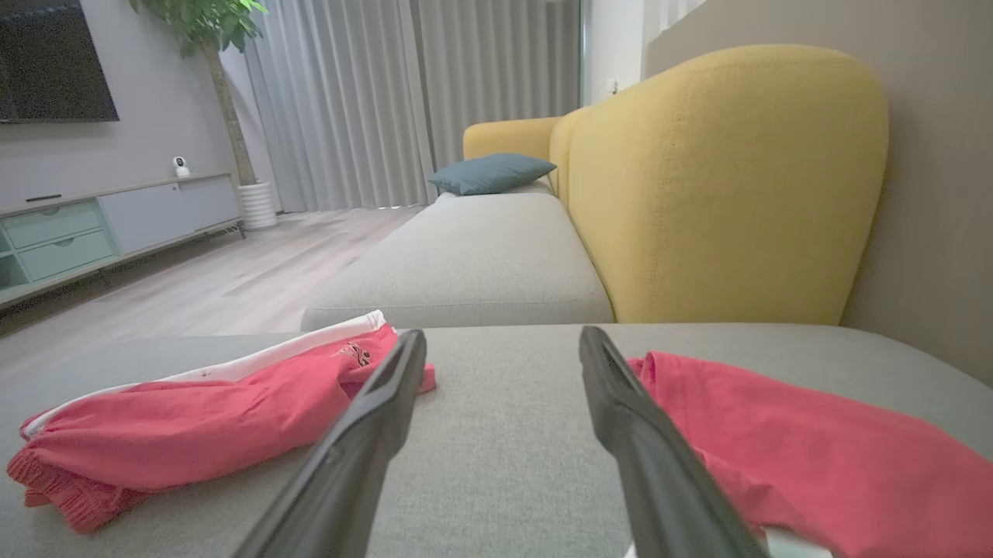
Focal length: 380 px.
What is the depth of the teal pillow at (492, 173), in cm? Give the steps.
Physical size ≈ 53.4 cm
Opposite edges: (437, 187), (547, 161)
Size in the image = √((547 − 437)² + (187 − 161)²) = 113 px
Distance = focal length × physical size / size in the image = 380 × 53.4 / 113 = 179.6 cm
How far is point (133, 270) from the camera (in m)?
2.277
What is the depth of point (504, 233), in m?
0.919
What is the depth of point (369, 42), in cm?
328.6
